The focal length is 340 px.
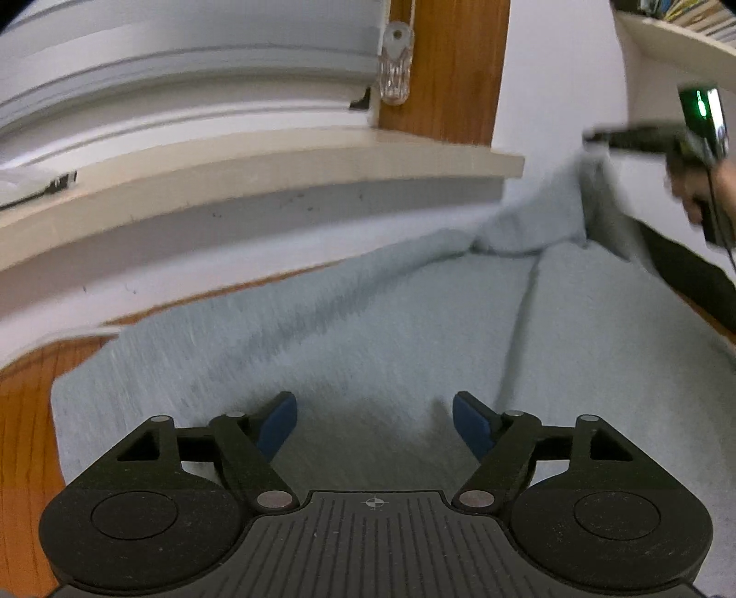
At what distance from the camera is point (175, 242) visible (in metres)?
0.224

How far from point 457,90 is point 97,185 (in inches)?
12.09

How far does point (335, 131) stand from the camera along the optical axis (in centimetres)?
30.3

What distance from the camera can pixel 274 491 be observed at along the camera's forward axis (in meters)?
0.063

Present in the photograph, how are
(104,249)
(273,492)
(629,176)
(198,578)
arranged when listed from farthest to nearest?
(629,176), (104,249), (273,492), (198,578)

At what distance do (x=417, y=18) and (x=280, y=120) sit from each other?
179 millimetres

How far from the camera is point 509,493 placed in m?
0.063

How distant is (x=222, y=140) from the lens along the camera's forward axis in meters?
0.242

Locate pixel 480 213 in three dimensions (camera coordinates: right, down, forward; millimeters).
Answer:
(136, -125, 407)

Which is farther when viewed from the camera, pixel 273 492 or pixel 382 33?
pixel 382 33

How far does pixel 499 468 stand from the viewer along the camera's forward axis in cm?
7.1

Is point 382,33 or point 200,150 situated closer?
point 200,150

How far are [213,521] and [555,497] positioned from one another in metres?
0.067

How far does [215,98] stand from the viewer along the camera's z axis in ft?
0.825

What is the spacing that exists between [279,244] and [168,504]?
0.815ft

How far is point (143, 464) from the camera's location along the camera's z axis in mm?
64

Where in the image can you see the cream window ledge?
(275, 166)

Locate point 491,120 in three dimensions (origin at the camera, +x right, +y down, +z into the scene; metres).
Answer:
(0.126, -0.204, 0.310)
